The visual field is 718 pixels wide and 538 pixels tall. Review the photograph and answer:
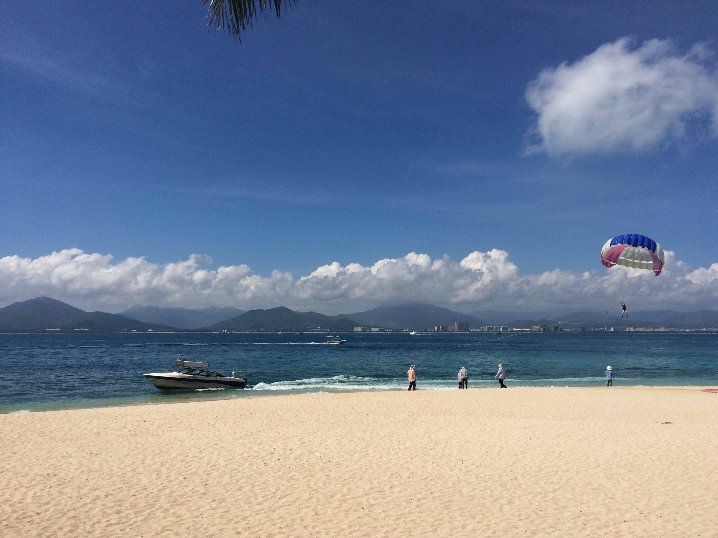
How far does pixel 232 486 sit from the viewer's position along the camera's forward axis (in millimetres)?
8047

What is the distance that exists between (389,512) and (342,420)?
821 cm

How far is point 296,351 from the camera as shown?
74.1 m

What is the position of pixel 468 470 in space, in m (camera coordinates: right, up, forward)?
(2.33, -4.28, 8.94)

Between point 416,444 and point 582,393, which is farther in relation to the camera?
point 582,393

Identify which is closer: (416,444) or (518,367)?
(416,444)

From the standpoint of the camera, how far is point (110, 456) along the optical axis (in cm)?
1016

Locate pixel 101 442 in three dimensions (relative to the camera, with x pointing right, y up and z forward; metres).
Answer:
(-7.10, -4.80, 11.58)

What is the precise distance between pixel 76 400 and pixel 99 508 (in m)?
21.4

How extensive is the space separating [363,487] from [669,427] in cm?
1106

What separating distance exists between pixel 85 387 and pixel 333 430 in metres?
24.8

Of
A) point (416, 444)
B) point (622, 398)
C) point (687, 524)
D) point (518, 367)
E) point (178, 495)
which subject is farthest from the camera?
point (518, 367)

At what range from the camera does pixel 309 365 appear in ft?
155

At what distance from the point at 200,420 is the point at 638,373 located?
4106 cm

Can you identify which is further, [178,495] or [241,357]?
[241,357]

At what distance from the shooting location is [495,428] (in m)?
13.0

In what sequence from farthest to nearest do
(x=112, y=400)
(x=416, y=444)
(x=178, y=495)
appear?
(x=112, y=400) > (x=416, y=444) > (x=178, y=495)

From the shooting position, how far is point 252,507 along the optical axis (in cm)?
705

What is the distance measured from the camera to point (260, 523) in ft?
21.1

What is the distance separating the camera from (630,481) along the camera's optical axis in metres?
8.17

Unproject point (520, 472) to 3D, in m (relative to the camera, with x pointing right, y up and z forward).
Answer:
(3.35, -4.23, 8.74)

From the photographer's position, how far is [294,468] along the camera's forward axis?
29.9 ft

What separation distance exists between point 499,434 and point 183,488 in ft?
28.2
